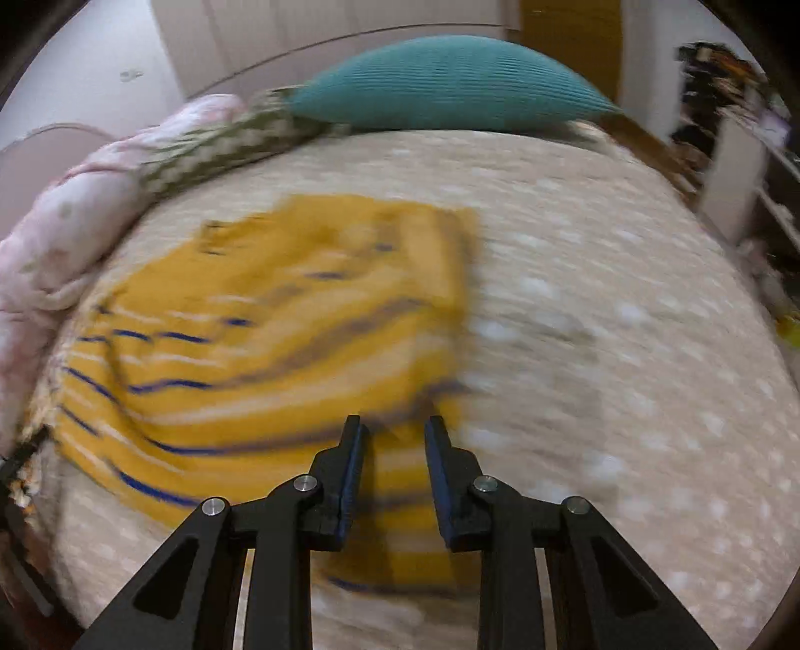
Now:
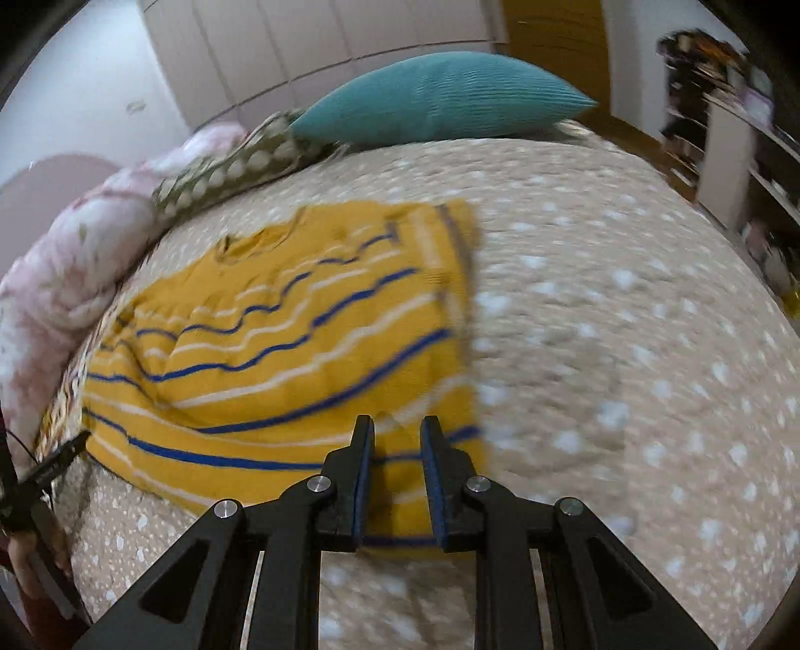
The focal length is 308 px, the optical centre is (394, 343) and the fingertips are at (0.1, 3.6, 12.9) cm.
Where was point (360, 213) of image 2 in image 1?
[355, 209]
